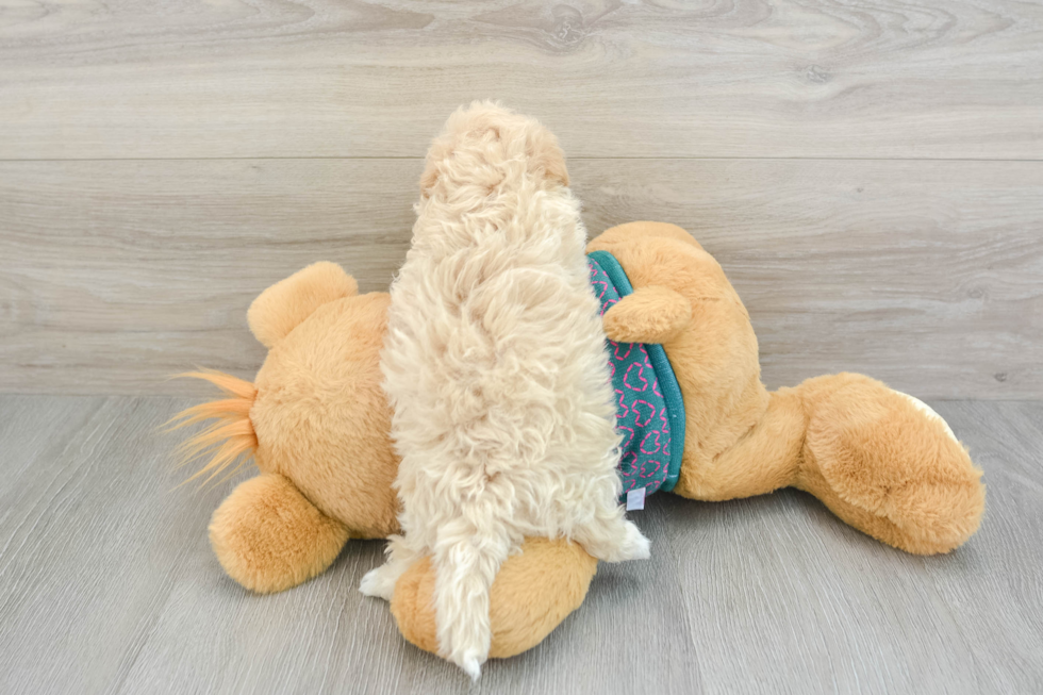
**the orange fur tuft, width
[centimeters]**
6.2

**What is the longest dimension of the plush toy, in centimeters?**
41.6

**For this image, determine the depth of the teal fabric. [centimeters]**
44.3

